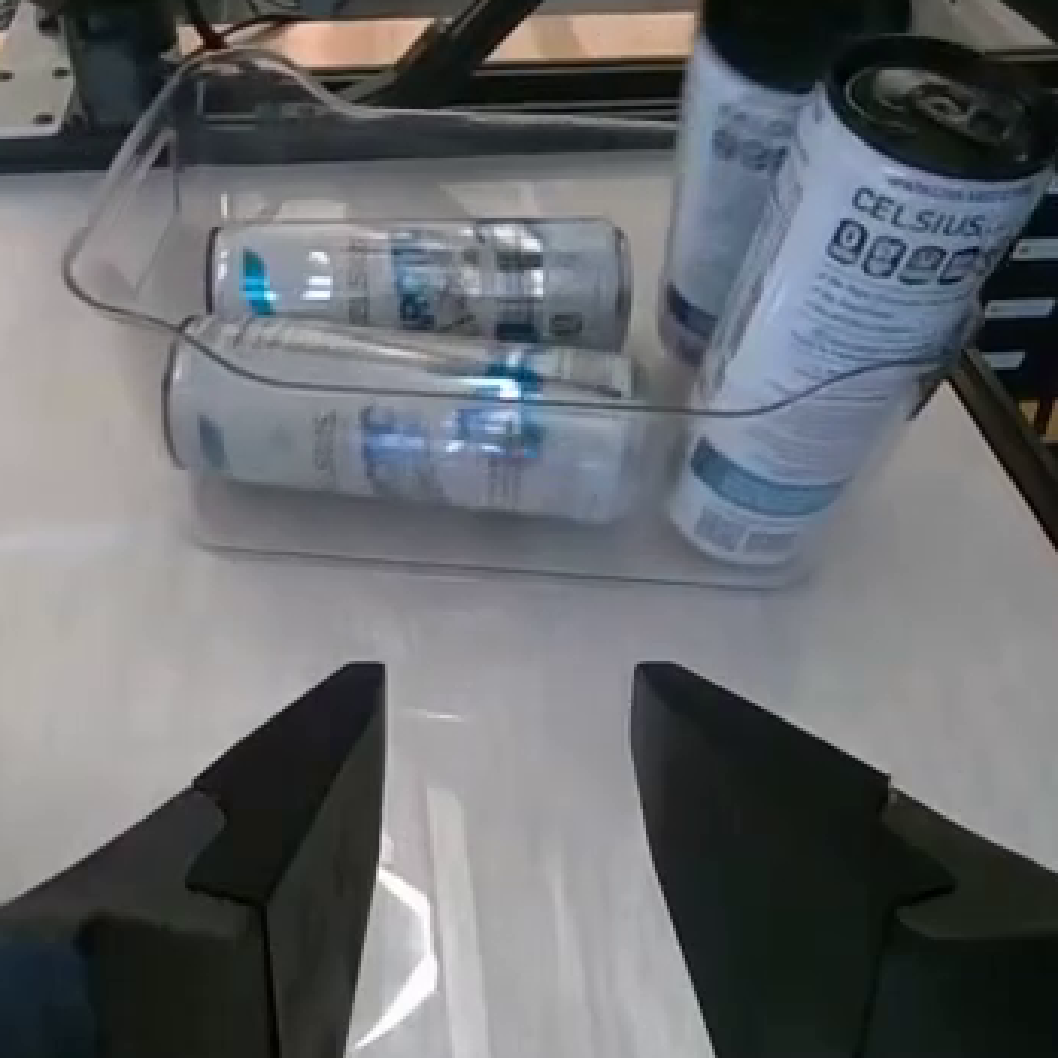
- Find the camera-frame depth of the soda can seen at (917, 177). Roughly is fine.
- 9in.
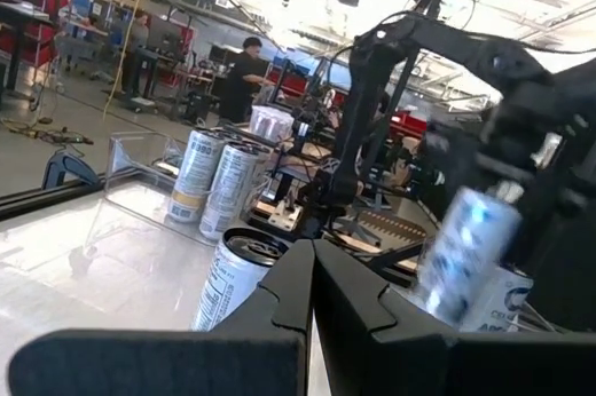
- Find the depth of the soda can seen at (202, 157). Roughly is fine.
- 23in.
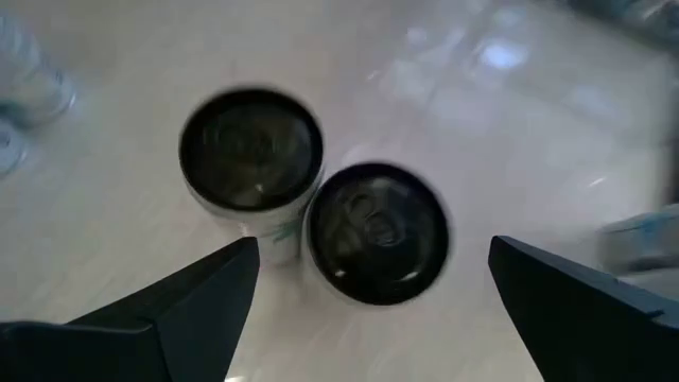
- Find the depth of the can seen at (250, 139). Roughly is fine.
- 5in.
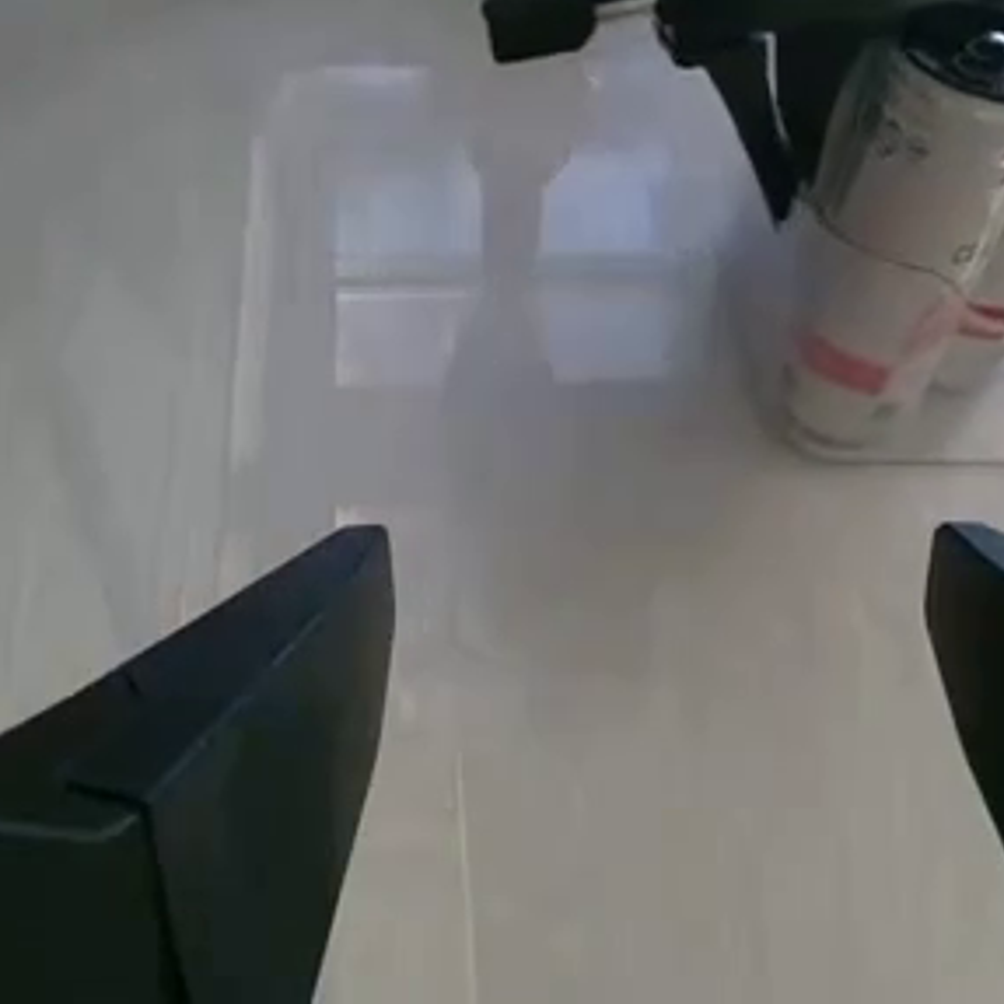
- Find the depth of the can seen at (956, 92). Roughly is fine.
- 13in.
